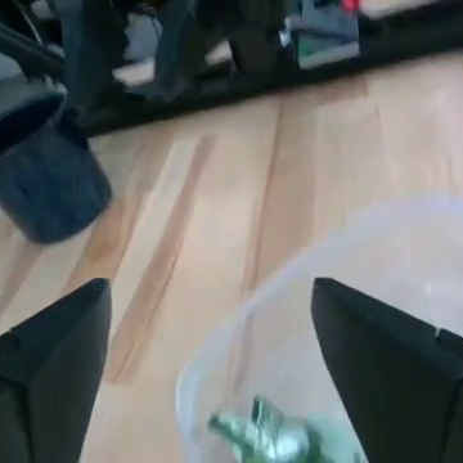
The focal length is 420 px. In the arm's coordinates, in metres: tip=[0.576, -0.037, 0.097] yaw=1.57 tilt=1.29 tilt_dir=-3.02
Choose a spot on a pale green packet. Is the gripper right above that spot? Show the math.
Pale green packet: at (270, 437)
Spot straight below the gripper: (298, 446)
Error right in the picture ≈ -0.009 m
Error up in the picture ≈ 0.004 m
Picture right, in the arm's axes = (cos(yaw), sin(yaw)) = (cos(1.57), sin(1.57)) = (0.001, 1.000)
Picture up, in the arm's axes = (-sin(yaw), cos(yaw)) = (-1.000, 0.001)
Move = error right × picture right + error up × picture up = -0.009 × (0.001, 1.000) + 0.004 × (-1.000, 0.001) = (-0.004, -0.009) m
Target = tip + move = (0.576, -0.037) + (-0.004, -0.009) = (0.572, -0.046) m
Length of the move = √((-0.004)² + (-0.009)²) = 0.010 m
Lined up (within 0.02 m)? 0.010 < 0.02, so yes
